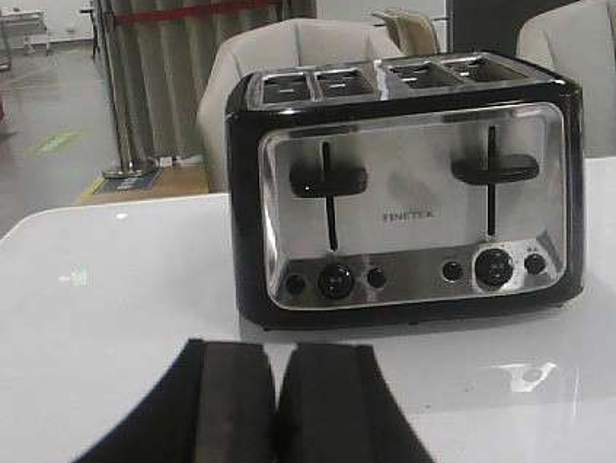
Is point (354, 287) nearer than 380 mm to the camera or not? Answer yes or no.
no
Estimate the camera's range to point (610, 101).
1395 mm
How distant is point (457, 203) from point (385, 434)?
436 mm
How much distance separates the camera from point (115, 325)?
595 mm
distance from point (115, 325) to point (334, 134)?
253 mm
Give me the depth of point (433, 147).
500 mm
